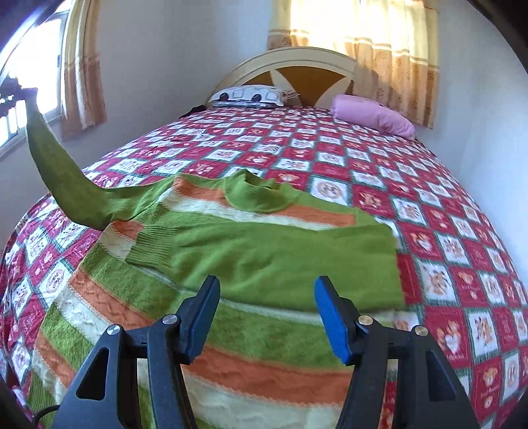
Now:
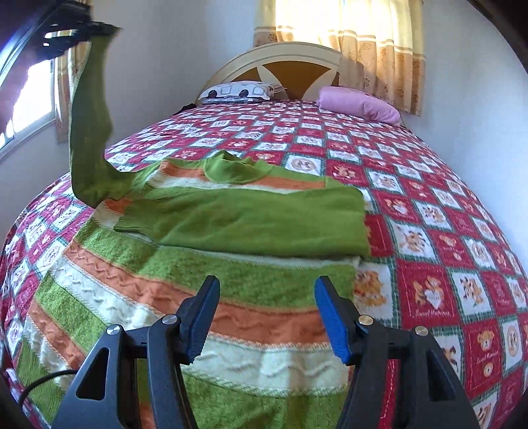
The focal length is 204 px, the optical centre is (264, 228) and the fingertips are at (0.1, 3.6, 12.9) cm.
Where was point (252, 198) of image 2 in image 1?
[282, 234]
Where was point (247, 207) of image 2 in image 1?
[276, 246]
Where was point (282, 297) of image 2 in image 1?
[325, 359]
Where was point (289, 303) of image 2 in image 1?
[331, 365]
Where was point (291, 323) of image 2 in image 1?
[335, 385]
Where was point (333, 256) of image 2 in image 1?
[371, 311]
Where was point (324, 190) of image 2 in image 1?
[357, 228]
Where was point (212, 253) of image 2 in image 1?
[247, 306]
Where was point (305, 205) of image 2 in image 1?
[339, 247]
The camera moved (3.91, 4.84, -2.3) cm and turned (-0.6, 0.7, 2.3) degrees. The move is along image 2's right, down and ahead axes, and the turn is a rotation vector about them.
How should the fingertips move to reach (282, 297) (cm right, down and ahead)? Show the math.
Same point in image 1: (325, 359)
Lens distortion: too large to triangulate
Estimated depth: about 16.9 cm
Right of the camera: about 1.6 cm
Down from the camera: about 6.0 cm
From the fingertips = (right, down, depth) - fingertips = (1.6, 6.0, 16.9) - (0.1, 3.6, 12.9) = (1.5, 2.4, 4.0) cm
Between the fingers? no
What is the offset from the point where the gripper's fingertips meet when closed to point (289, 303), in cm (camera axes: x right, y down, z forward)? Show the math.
Same point in image 1: (331, 365)
Lens distortion: too large to triangulate
Estimated depth: about 16.3 cm
Right of the camera: about 2.1 cm
Down from the camera: about 6.4 cm
From the fingertips = (right, down, depth) - fingertips = (2.1, 6.4, 16.3) - (0.1, 3.6, 12.9) = (2.0, 2.8, 3.4) cm
Between the fingers? no
